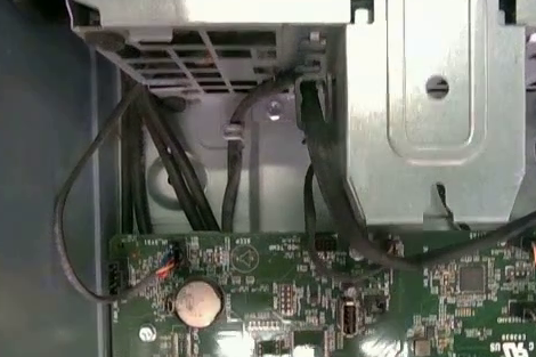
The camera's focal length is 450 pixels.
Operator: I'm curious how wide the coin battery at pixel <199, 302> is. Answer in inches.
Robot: about 0.8 inches
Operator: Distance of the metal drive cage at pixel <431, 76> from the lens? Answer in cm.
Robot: about 12.0 centimeters
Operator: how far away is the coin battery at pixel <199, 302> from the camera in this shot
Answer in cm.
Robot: about 19.8 centimeters
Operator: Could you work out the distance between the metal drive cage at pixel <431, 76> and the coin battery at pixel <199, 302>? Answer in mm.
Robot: about 134 millimeters
